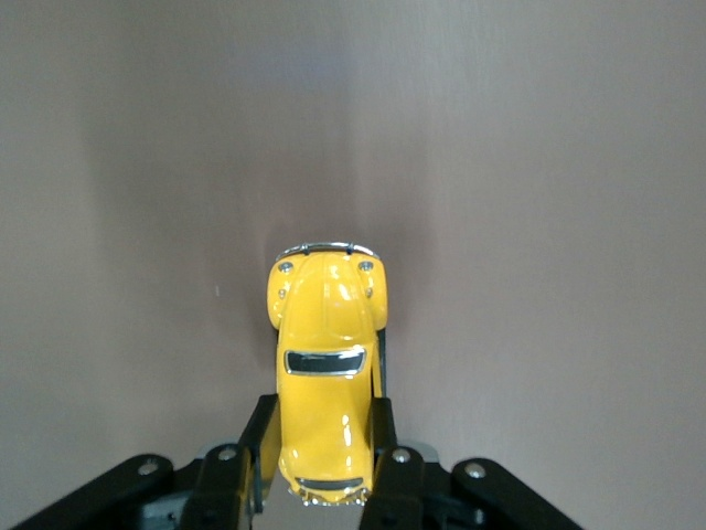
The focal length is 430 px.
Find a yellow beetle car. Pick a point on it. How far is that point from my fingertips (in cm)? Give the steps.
Where the fingertips would meet: at (327, 422), depth ~ 16.4 cm
Yellow beetle car: at (327, 287), depth ~ 14.8 cm
Ahead = object depth - fingertip depth = 14.8 - 16.4 = -1.6 cm
Right of the fingertips ~ 0.1 cm
Down from the fingertips ~ -5.3 cm
Total distance = sqrt(ahead**2 + right**2 + down**2) = sqrt((-1.6)**2 + 0.1**2 + (-5.3)**2) = 5.5 cm
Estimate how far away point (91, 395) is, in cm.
18.8
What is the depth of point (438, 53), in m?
0.165
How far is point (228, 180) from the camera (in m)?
0.174
